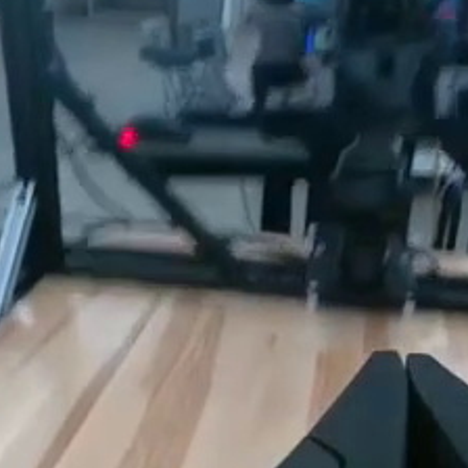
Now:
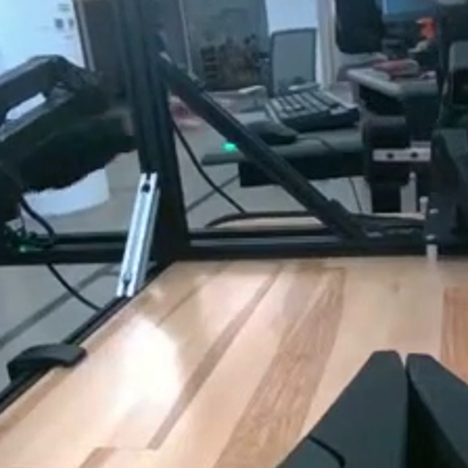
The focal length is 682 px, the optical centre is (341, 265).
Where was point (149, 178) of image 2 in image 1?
[25, 187]
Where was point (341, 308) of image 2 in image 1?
[215, 361]
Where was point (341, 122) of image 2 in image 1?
[239, 116]
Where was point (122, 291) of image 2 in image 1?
out of view
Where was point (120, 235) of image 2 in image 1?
out of view
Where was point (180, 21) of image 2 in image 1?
out of view
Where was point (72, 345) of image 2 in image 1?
out of view
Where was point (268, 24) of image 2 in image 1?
out of view
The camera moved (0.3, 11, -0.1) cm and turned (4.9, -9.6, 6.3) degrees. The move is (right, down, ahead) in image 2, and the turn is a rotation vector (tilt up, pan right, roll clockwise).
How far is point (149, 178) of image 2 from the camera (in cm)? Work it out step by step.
Same point in image 1: (25, 187)
Lens distortion: small
With the camera's turn undone = (25, 187) rotated by (-4.9, 9.6, -6.3) degrees = (153, 275)
Parallax in y = 275 − 178 = 97 px
Pixels from centre = 275 − 265 = 10 px
Depth = (focal length × move down − pixels from centre × move ahead) ÷ parallax = (682 × 11 − 10 × (-0.1)) ÷ 97 = (7502 − (-1)) ÷ 97 = 7503 ÷ 97 = 77.4 cm
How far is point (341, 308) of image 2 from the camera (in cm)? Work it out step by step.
Same point in image 1: (215, 361)
Lens distortion: small
With the camera's turn undone = (215, 361) rotated by (-4.9, 9.6, -6.3) degrees = (344, 426)
Parallax in y = 426 − 308 = 118 px
Pixels from centre = 426 − 265 = 161 px
Depth = (focal length × move down − pixels from centre × move ahead) ÷ parallax = (682 × 11 − 161 × (-0.1)) ÷ 118 = (7502 − (-16.1)) ÷ 118 = 7518.1 ÷ 118 = 63.7 cm
